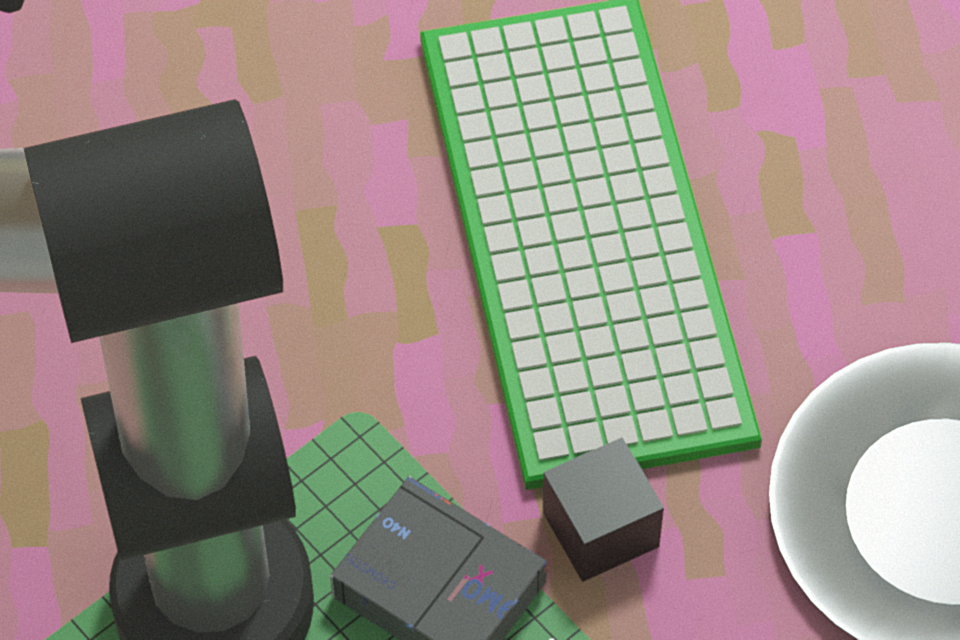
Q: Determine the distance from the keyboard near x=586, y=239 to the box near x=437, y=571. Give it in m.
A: Approximately 0.23 metres.
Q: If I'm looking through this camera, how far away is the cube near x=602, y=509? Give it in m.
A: Estimated at 1.61 metres.
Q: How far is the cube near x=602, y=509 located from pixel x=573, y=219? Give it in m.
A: It comes to 0.20 metres.
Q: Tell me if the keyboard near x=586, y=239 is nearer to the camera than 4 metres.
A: Yes
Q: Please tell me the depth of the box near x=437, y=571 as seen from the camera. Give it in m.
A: The depth is 1.61 metres.
